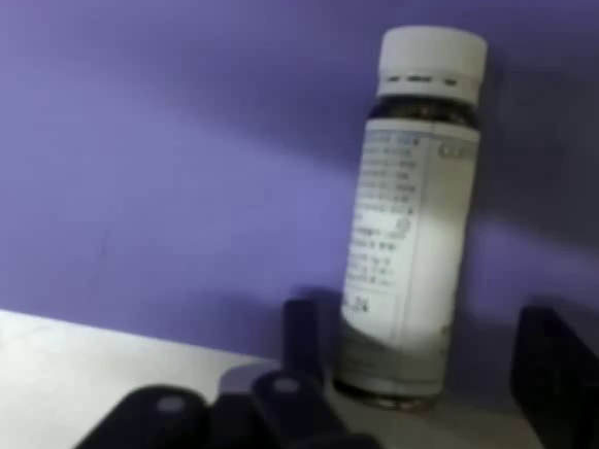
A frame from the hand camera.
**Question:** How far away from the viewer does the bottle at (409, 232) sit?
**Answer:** 16.2 cm

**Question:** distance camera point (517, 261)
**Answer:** 18.3 cm

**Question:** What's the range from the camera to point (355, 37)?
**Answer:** 17.7 cm

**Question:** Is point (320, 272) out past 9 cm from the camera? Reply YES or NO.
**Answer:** YES

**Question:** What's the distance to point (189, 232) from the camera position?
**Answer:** 17.6 cm

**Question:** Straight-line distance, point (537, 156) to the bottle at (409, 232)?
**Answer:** 4.2 cm

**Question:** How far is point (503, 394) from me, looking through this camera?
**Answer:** 18.4 cm

